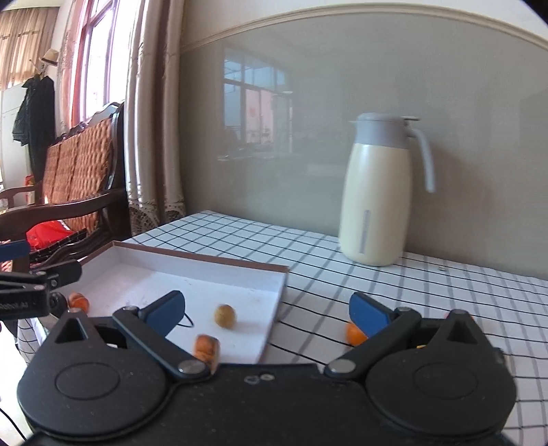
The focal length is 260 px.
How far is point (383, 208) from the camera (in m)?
0.409
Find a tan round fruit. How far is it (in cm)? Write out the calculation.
Pixel: (224, 316)
Opposite edges: (213, 317), (236, 317)
Span in the image = 236 - 213 = 23 px
Actual span ≈ 2.8 cm
Depth = focal length × actual span / span in the image = 260 × 2.8 / 23 = 31.7 cm
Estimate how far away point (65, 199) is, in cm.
107.1
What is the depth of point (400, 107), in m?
0.443
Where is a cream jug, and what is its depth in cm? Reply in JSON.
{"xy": [378, 199], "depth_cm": 40.7}
